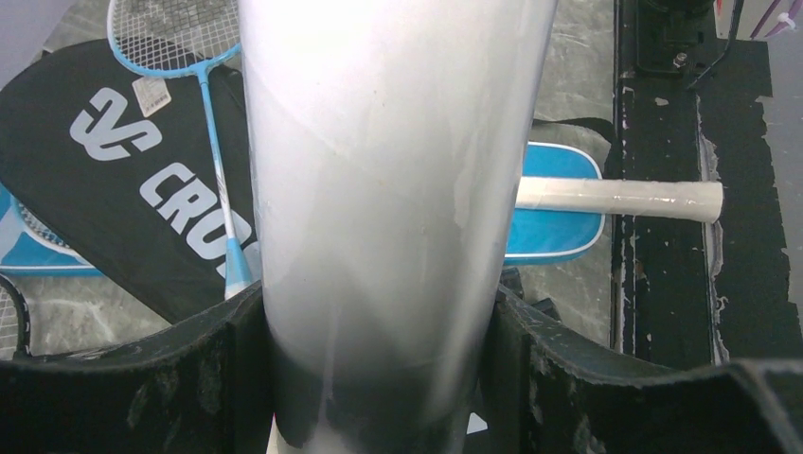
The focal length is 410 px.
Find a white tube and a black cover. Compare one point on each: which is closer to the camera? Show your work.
White tube: pixel (689, 199), depth ≈ 28.8 cm
Black cover: pixel (76, 188), depth ≈ 39.0 cm
Comparison: 28.8 < 39.0
Closer to the camera: white tube
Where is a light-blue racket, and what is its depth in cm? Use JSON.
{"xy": [174, 37], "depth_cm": 45.7}
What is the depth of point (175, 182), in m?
0.38
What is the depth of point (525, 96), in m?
0.07
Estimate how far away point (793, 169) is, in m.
0.33
